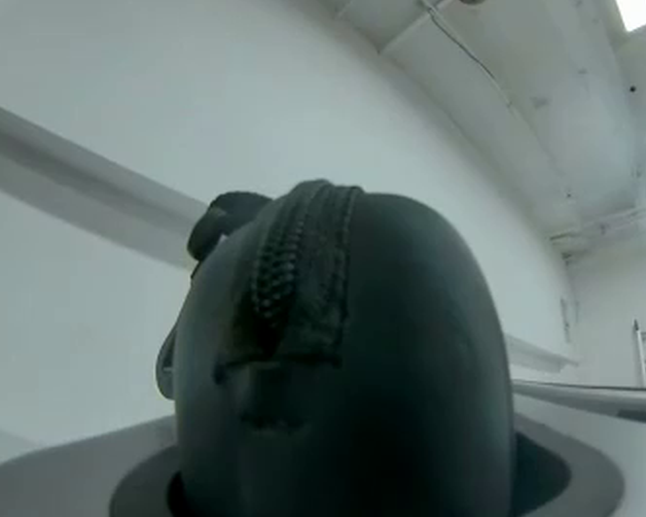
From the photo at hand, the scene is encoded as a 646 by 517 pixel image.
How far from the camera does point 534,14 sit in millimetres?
1175

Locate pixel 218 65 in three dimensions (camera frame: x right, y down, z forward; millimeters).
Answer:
(-387, -673, 924)

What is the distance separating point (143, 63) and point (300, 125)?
1.898 feet

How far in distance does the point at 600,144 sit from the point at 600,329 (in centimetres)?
229.7

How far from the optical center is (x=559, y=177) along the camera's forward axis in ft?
7.161

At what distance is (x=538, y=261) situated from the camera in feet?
7.864

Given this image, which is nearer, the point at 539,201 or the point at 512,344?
the point at 512,344

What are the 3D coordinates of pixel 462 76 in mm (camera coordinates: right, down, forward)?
(888, -1237, 1628)

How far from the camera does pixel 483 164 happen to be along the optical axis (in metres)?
2.118

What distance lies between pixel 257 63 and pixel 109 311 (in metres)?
0.988

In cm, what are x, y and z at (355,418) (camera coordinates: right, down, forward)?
(0.6, 3.6, 6.1)

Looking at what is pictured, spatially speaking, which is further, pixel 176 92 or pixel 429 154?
pixel 429 154

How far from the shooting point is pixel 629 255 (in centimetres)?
243.4

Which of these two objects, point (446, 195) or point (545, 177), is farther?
point (545, 177)

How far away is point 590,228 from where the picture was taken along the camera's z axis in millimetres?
2700

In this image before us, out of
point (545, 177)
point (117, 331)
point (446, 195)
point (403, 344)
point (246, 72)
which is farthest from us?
point (545, 177)

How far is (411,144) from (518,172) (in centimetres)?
151.7

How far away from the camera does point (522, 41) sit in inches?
53.26

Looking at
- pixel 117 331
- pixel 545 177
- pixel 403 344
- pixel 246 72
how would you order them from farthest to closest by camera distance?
1. pixel 545 177
2. pixel 246 72
3. pixel 117 331
4. pixel 403 344

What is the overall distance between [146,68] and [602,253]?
458.3 centimetres

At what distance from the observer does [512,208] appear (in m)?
2.286

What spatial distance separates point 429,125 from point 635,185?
2521mm

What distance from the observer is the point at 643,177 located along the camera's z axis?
183.2cm
